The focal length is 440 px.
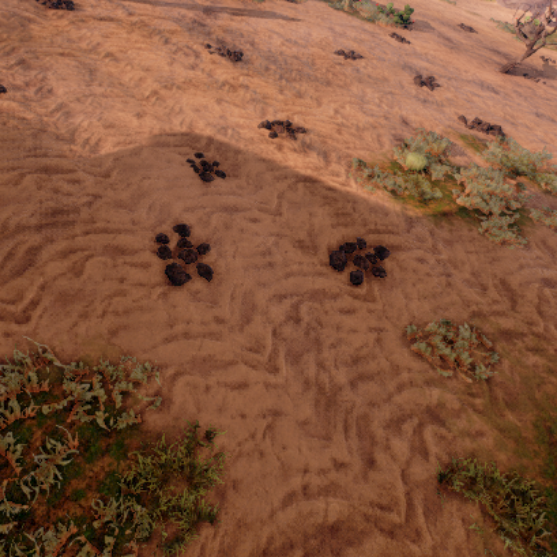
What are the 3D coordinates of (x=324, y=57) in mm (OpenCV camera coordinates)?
(1019, -4941, 9268)

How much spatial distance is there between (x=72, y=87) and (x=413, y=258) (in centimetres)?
510

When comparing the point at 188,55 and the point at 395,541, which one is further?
the point at 188,55

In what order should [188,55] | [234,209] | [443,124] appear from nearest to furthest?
[234,209]
[188,55]
[443,124]

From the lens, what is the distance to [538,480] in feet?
12.2

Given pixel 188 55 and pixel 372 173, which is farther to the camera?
pixel 188 55

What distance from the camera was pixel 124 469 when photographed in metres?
2.83

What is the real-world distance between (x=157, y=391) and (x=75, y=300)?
1055 millimetres

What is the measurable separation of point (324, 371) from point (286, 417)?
1.82 feet

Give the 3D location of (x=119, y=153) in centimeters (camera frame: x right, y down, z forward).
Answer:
(-191, -151, 492)

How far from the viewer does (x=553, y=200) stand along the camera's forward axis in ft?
23.4

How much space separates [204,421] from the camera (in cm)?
318

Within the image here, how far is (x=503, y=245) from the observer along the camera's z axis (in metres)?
5.87

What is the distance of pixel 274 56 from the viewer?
28.1ft

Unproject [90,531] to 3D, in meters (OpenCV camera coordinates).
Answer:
(-1.07, 1.40, 2.57)

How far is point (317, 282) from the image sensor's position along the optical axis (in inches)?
173

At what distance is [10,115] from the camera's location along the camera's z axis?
16.0ft

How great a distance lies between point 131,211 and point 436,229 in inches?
149

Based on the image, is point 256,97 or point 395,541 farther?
point 256,97

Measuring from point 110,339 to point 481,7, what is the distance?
21603 millimetres

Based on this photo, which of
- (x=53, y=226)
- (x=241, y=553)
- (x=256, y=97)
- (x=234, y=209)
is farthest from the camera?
(x=256, y=97)

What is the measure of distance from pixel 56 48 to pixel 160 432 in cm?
643

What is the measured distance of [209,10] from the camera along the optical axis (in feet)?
31.6
